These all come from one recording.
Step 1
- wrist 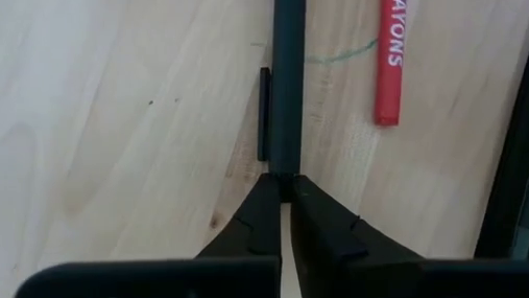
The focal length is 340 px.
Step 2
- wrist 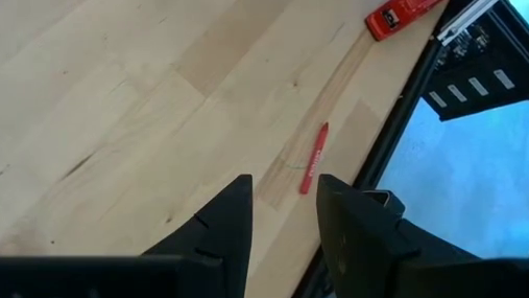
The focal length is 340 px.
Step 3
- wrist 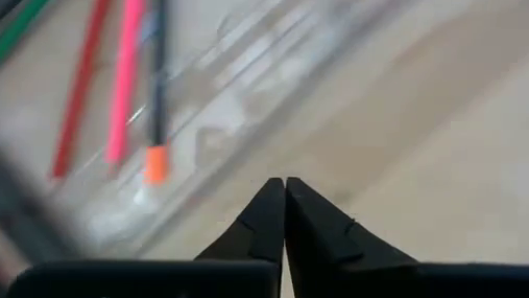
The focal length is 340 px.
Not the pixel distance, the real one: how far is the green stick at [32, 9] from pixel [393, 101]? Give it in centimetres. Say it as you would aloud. Twenty-four centimetres
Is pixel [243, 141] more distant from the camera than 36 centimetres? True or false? False
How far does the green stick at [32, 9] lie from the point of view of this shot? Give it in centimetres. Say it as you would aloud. Twenty-one centimetres
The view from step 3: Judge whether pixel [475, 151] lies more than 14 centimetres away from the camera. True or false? True
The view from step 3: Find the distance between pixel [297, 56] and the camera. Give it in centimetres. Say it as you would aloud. Twenty-one centimetres
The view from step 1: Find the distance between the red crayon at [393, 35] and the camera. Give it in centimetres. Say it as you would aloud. Eleven centimetres
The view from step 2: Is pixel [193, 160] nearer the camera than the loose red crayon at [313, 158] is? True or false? True
